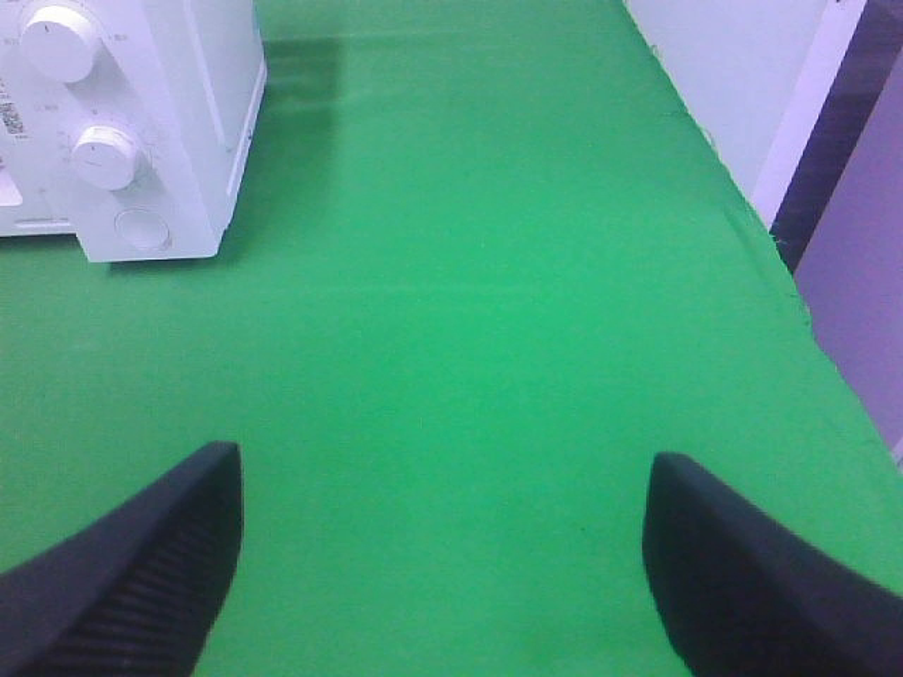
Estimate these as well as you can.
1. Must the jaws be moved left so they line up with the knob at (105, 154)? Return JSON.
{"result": true}
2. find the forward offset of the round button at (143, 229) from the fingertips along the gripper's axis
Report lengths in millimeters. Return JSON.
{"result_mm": 390}
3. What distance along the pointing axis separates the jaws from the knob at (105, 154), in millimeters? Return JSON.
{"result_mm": 347}
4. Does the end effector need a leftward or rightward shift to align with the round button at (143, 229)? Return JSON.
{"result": "left"}
